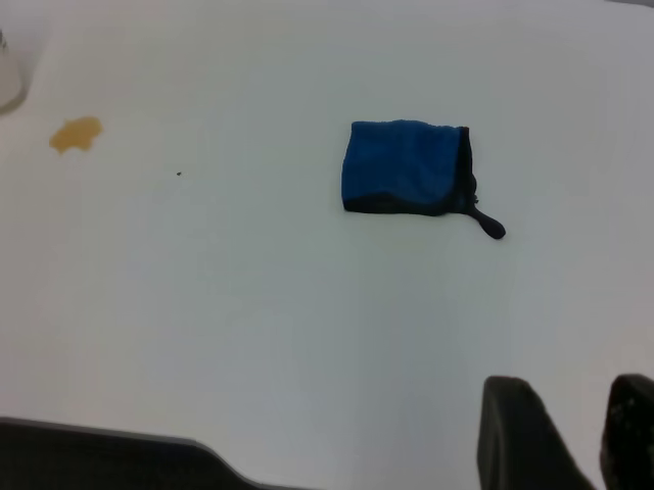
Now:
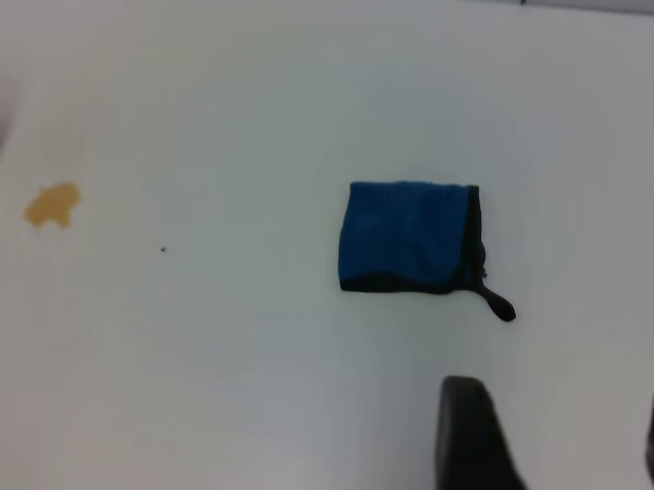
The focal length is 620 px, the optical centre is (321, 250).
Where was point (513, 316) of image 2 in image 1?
[503, 234]
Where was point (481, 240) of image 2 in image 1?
[472, 173]
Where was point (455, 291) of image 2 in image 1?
[449, 214]
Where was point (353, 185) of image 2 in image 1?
[354, 124]
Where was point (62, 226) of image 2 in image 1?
[86, 153]
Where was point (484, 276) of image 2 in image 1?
[476, 201]
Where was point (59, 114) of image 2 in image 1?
[85, 64]
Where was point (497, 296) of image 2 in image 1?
[488, 218]
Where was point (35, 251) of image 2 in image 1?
[58, 172]
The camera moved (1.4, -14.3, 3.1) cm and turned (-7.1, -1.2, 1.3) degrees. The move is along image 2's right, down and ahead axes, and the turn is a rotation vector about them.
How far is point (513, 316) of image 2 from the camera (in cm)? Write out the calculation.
Match in image 1: (503, 234)
Lens distortion: small
Corrected for the turn = (503, 234) rotated by (7.1, 1.2, -1.3) degrees = (518, 152)
Parallax in y = 152 − 316 = -164 px
Pixels from centre = 152 − 250 = -98 px
Depth = (focal length × move down − pixels from centre × move ahead) / parallax = (620 × (-14.3) − (-98) × 3.1) / (-164) = (-8866 − (-303.8)) / (-164) = -8562.2 / (-164) = 52.2 cm
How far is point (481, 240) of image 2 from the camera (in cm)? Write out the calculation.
Match in image 1: (472, 173)
Lens distortion: small
Corrected for the turn = (472, 173) rotated by (7.1, 1.2, -1.3) degrees = (487, 89)
Parallax in y = 89 − 240 = -151 px
Pixels from centre = 89 − 250 = -161 px
Depth = (focal length × move down − pixels from centre × move ahead) / parallax = (620 × (-14.3) − (-161) × 3.1) / (-151) = (-8866 − (-499.1)) / (-151) = -8366.9 / (-151) = 55.4 cm
